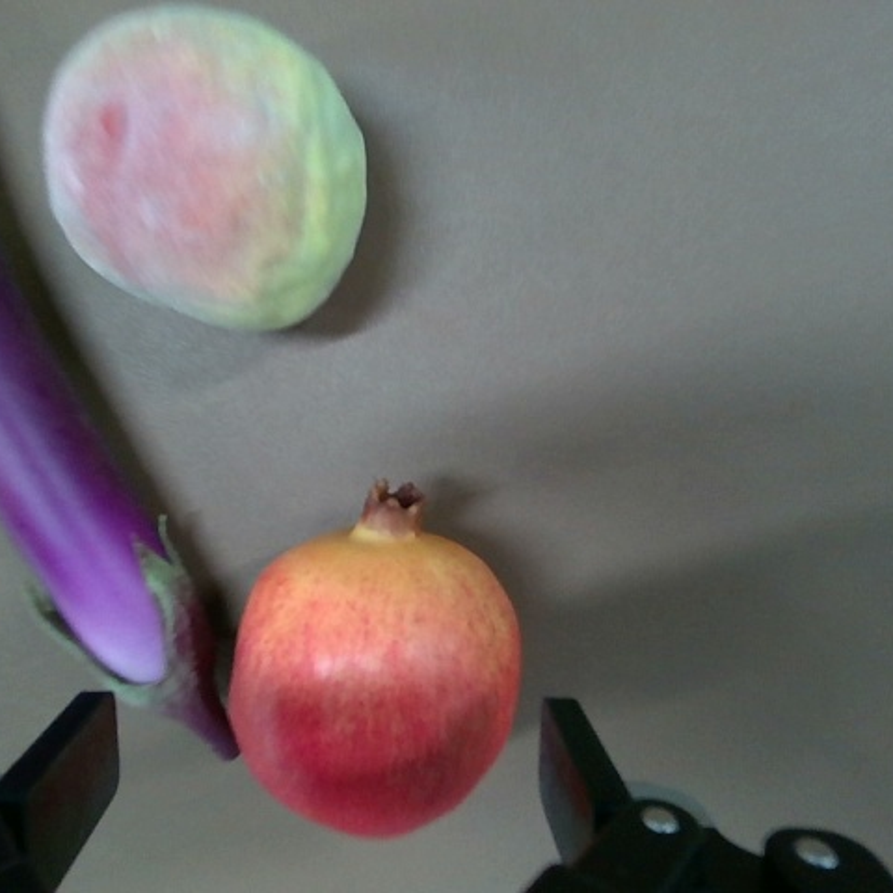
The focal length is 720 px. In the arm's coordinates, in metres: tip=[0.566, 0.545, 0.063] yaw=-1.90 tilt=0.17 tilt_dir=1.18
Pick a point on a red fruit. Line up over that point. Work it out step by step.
Red fruit: at (376, 678)
Spot straight below the gripper: (334, 711)
Gap right in the picture ≈ 0.011 m
Gap up in the picture ≈ 0.010 m
Picture right, in the arm's axes = (cos(yaw), sin(yaw)) = (cos(-1.90), sin(-1.90)) = (-0.323, -0.946)
Picture up, in the arm's axes = (-sin(yaw), cos(yaw)) = (0.946, -0.323)
Move = gap right · picture right + gap up · picture up = 0.011 · (-0.323, -0.946) + 0.010 · (0.946, -0.323) = (0.006, -0.014) m
Goal = tip + move = (0.566, 0.545) + (0.006, -0.014) = (0.572, 0.531) m
Distance to move = √(0.006² + (-0.014)²) = 0.015 m
Lined up already (within 0.02 m)? 0.015 < 0.02, so yes
